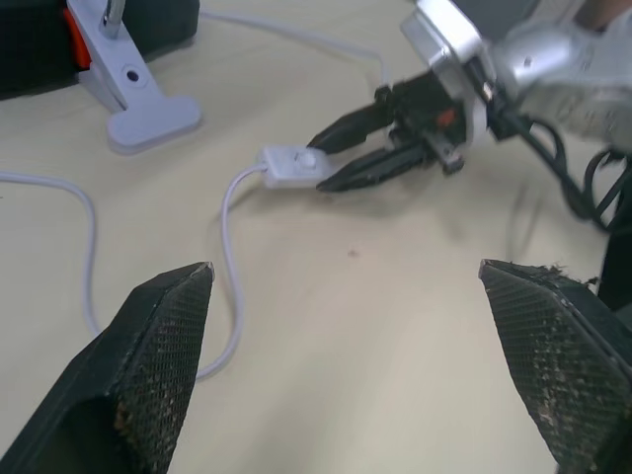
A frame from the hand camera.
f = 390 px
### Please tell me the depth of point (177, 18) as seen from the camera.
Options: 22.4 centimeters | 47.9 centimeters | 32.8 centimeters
32.8 centimeters

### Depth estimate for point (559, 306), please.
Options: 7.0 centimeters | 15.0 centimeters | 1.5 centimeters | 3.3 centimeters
7.0 centimeters

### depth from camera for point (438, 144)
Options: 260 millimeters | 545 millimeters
260 millimeters

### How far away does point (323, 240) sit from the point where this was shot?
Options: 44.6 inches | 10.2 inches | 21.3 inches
10.2 inches

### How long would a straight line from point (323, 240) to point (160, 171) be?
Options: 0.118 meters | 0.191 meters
0.118 meters

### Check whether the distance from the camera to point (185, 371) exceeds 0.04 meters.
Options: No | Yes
Yes

